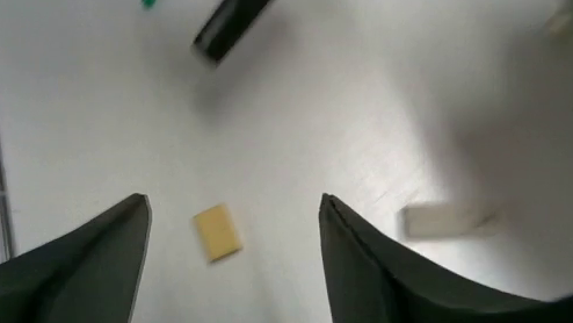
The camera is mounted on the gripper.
Q: To get my fingers lined up with the tan eraser at (x=215, y=227), which way and how far do I move sideways? Tell me briefly.
A: 19 mm left, approximately.
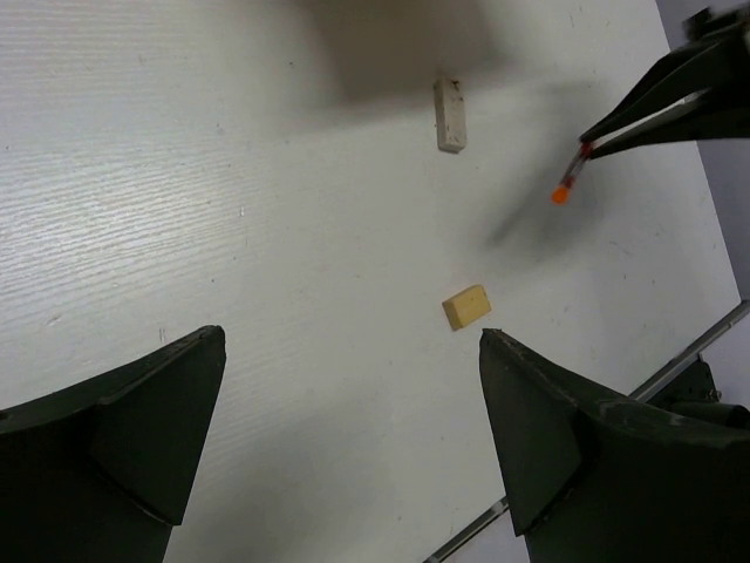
Q: To get my fingers lined up with the orange-ended pen at (x=577, y=163), which way and how far do I move sideways? Tell me briefly.
A: 161 mm right, approximately.
